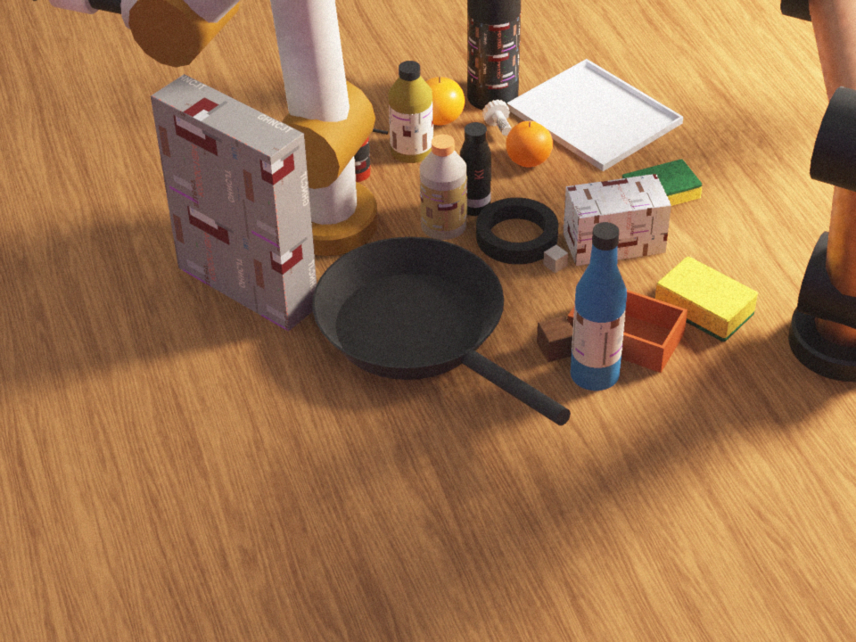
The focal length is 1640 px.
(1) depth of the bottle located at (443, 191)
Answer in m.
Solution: That's 2.14 meters.
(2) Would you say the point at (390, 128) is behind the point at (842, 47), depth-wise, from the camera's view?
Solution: yes
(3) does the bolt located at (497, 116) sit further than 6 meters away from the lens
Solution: no
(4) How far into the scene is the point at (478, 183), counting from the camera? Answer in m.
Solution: I'd estimate 2.19 meters.
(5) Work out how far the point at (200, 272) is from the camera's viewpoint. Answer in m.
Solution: Roughly 2.13 meters.
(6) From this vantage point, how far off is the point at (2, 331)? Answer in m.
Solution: It's 2.08 meters away.
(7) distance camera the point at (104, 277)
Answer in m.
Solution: Roughly 2.15 meters from the viewpoint.
